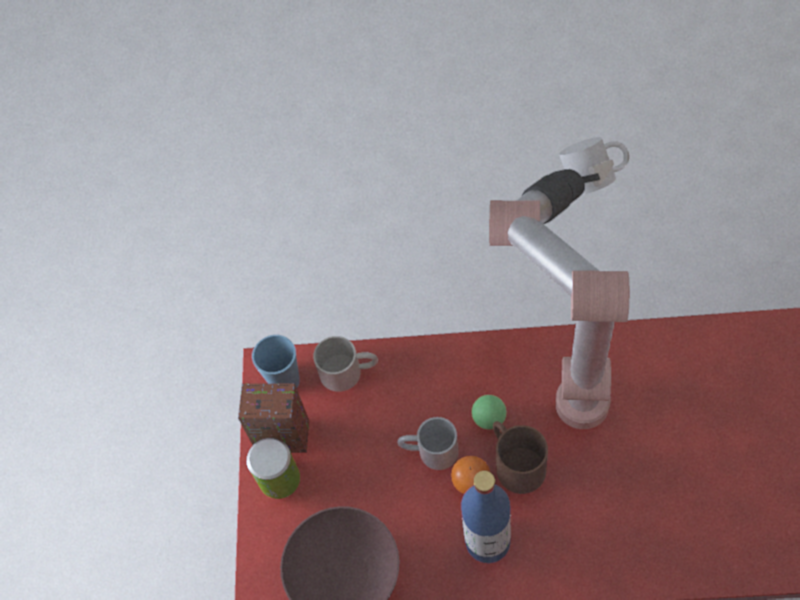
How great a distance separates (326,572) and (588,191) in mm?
788

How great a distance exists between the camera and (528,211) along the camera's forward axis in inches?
68.46

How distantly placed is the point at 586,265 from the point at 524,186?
5.344ft

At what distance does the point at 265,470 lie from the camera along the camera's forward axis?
188.7 centimetres

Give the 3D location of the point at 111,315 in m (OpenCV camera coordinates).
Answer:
(-0.807, 0.043, 3.138)

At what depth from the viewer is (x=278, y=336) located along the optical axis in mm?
2006

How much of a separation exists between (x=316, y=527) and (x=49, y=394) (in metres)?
1.393

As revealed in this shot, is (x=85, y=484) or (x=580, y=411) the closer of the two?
(x=580, y=411)

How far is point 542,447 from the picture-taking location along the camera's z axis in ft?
6.284

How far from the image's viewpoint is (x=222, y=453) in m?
2.907

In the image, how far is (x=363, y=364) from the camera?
6.773ft

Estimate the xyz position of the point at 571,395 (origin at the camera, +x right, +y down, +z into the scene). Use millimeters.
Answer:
(289, 161, 1894)

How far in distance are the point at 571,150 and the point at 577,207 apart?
1261 millimetres

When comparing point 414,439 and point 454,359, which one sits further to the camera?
point 454,359

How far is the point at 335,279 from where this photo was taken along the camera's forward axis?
3130 mm

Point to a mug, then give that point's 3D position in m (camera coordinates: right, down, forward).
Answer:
(592, 157), at (0.327, -0.242, 1.905)

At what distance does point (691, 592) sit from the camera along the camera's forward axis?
1.836m
